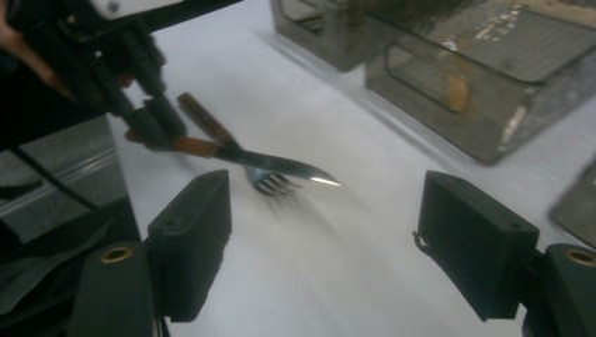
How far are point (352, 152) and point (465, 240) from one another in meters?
0.187

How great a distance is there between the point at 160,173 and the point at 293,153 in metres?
0.121

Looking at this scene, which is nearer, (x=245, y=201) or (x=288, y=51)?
(x=245, y=201)

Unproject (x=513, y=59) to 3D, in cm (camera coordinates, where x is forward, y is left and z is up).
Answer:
(31.4, -22.4, 11.3)

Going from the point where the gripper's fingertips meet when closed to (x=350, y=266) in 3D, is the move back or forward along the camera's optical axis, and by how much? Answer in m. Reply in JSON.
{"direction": "forward", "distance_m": 0.087}

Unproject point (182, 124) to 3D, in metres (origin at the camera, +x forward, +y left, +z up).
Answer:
(0.263, 0.100, 0.038)

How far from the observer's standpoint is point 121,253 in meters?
0.065

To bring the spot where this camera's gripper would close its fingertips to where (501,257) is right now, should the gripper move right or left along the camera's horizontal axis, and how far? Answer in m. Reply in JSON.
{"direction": "right", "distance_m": 0.037}

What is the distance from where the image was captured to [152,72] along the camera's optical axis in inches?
9.67

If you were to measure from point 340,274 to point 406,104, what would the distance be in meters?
0.165

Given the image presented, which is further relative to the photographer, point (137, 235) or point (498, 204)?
point (137, 235)

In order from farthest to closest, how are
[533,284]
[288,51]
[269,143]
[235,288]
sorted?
[288,51]
[269,143]
[235,288]
[533,284]

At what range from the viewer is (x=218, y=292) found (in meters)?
0.199

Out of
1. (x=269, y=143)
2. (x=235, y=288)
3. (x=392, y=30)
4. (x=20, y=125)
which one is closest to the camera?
(x=235, y=288)

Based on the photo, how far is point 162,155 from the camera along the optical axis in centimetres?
29.2

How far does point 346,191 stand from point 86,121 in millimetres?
1605

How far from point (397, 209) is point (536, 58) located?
24.2 cm

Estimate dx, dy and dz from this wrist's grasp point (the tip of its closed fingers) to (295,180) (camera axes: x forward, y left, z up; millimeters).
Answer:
(139, 10, -3)

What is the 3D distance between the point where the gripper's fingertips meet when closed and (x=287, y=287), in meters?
0.109

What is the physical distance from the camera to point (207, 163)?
0.277 m

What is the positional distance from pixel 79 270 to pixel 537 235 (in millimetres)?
361

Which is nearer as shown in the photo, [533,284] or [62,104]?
[533,284]

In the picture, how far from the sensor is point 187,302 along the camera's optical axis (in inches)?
2.73

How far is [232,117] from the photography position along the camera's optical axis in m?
0.316

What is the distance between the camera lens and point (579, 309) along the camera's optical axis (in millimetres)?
50

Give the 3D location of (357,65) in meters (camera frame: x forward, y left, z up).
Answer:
(0.346, -0.068, 0.117)

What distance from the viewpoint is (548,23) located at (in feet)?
1.149
